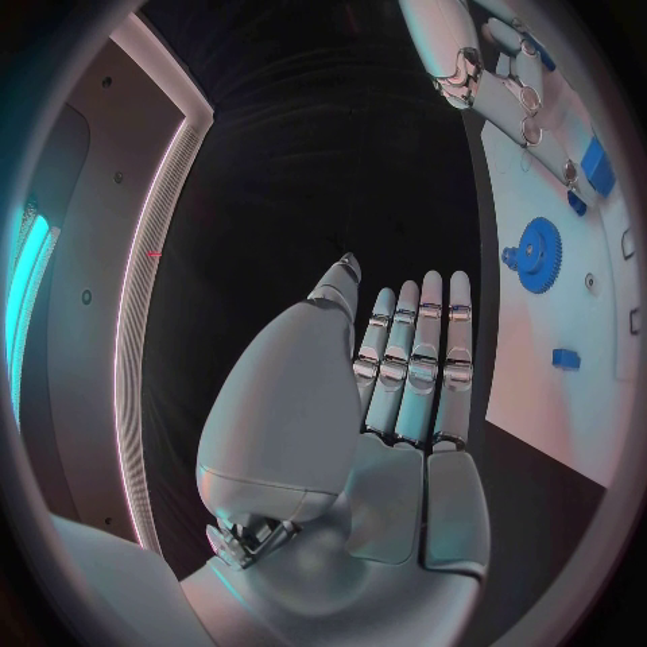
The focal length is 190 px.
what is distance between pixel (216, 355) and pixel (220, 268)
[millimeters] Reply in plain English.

distance from pixel (216, 355) to pixel (220, 268) is roughly 307mm

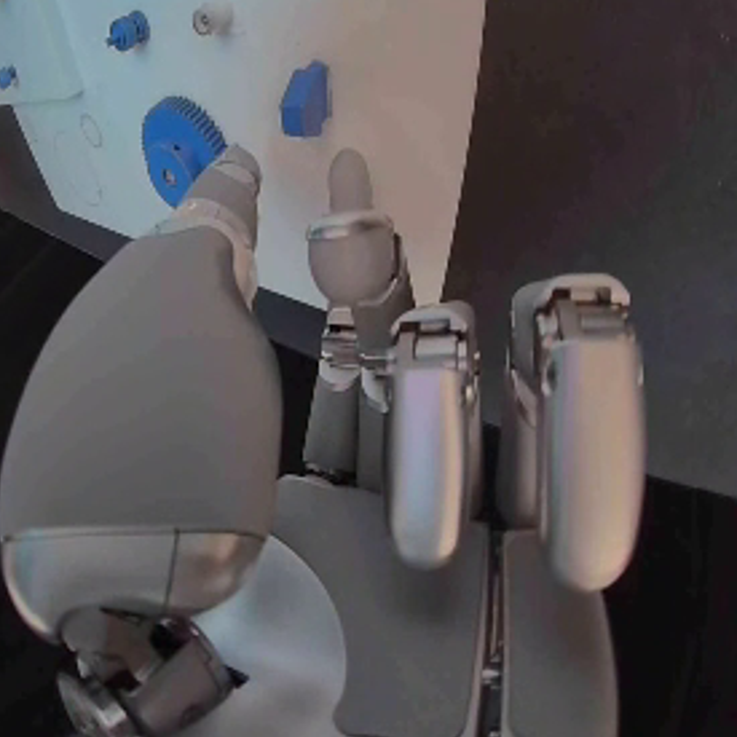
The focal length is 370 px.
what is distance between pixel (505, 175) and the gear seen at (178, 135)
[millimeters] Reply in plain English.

distance from pixel (505, 175) to the gear seen at (178, 135) is roughly 156mm

